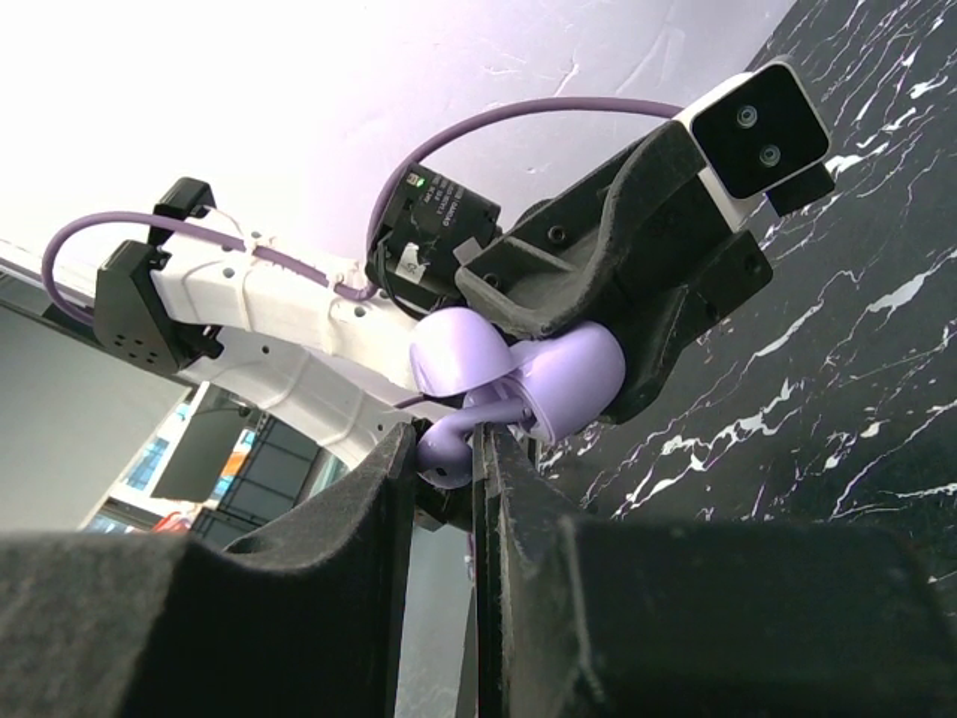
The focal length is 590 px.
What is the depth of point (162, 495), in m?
1.021
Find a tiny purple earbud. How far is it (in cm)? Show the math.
Pixel: (443, 448)
Endpoints: (425, 479), (500, 401)
Span in the image = sqrt((500 - 425)^2 + (479 - 401)^2) = 108 px
True span ≈ 2.7 cm
Depth = focal length * true span / span in the image = 590 * 2.7 / 108 = 14.8 cm
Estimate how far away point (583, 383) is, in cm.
13.8
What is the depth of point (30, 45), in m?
0.675
